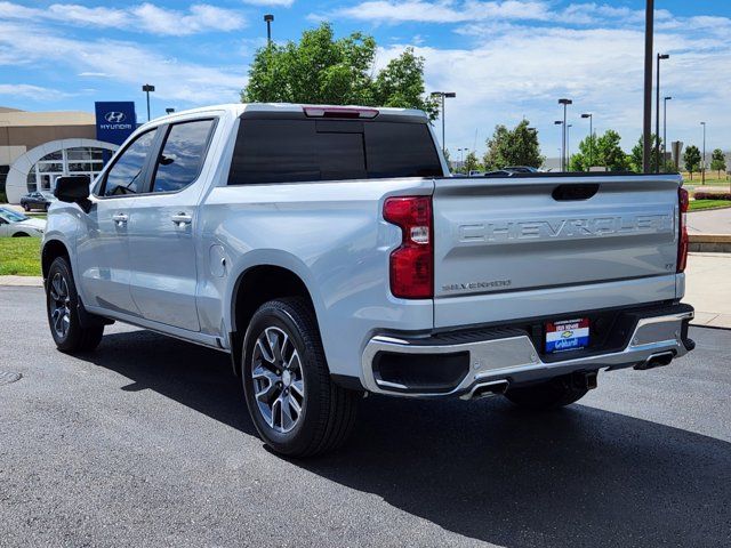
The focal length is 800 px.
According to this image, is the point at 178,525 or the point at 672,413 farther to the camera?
the point at 672,413

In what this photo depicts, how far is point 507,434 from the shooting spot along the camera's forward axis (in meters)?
4.99

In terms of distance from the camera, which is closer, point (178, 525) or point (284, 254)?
point (178, 525)

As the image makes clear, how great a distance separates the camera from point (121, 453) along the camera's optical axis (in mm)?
4645

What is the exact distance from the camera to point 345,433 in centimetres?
437

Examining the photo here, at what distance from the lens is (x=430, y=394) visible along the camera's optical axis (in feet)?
12.2

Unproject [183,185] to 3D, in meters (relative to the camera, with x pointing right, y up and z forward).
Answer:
(-1.25, 0.61, 5.47)

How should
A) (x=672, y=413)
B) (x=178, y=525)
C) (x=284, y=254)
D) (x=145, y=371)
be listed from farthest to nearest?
(x=145, y=371), (x=672, y=413), (x=284, y=254), (x=178, y=525)

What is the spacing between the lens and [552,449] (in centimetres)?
469

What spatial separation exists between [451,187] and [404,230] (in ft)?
0.96

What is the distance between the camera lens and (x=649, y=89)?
49.8 ft

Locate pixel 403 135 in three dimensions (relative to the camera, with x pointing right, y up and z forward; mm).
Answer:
(291, 1056, 6066)

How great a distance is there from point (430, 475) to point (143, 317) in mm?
2762

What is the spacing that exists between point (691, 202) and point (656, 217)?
118ft

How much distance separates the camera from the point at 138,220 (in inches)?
229

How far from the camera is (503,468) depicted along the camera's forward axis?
437 cm

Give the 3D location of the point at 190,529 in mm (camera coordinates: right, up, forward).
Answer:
(-798, -1161, 3625)

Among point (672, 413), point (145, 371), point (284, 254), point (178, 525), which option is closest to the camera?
point (178, 525)

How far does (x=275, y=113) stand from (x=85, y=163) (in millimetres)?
74291

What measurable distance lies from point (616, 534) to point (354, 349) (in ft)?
4.77

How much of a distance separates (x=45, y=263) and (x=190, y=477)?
14.1 feet

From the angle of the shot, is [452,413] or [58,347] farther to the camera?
[58,347]

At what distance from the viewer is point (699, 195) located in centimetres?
4125
